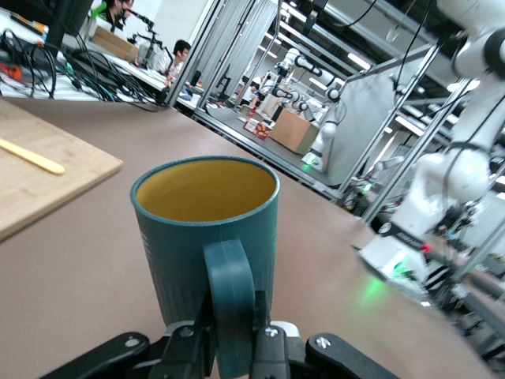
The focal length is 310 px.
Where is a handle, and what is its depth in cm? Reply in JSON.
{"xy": [229, 270], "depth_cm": 12.8}
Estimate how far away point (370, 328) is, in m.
0.559
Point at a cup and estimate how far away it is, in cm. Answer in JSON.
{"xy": [206, 209], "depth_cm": 21.0}
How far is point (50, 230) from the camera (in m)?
0.340
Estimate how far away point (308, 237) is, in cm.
85.7
